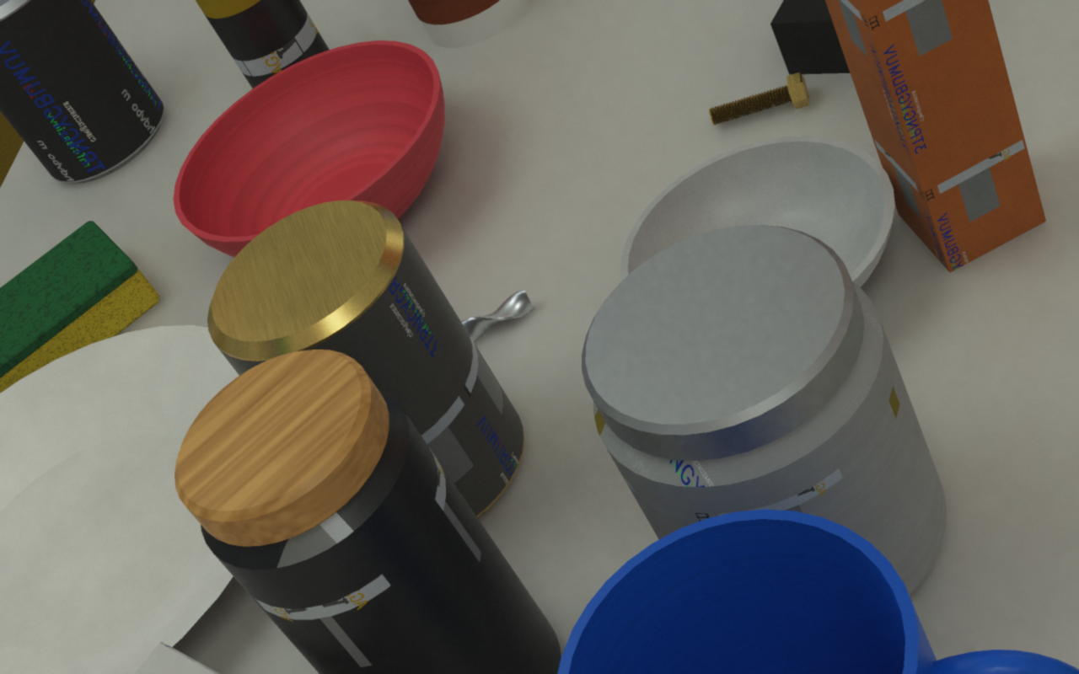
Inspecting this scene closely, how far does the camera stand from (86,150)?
0.86 metres

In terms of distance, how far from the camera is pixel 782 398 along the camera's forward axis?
16.42 inches

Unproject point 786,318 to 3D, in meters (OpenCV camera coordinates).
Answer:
(0.067, -0.005, 0.435)

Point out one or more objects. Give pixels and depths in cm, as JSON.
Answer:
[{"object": "bolt", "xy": [764, 100], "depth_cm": 67.0}, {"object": "jar", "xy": [761, 393], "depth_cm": 41.9}]

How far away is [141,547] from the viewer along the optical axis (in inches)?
25.08

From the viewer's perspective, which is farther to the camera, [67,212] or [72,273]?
[67,212]

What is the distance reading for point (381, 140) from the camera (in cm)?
77.1

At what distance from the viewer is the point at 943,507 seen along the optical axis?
48.8 cm

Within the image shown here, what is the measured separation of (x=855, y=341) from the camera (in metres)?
0.43

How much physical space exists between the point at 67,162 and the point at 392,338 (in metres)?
0.41

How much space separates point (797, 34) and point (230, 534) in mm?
358

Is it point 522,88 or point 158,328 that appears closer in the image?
point 158,328

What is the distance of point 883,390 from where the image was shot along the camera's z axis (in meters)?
0.44

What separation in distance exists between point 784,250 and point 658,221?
6.53 inches

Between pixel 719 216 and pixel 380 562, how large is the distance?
246 mm

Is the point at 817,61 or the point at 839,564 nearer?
the point at 839,564

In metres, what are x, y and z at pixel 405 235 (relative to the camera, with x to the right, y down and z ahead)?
(-0.045, -0.034, 0.534)

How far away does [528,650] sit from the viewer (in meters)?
0.49
